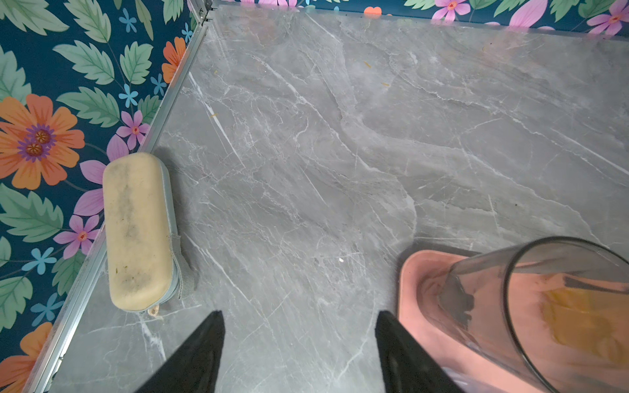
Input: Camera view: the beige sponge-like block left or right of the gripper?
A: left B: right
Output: A
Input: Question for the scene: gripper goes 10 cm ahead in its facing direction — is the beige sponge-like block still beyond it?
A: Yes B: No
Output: A
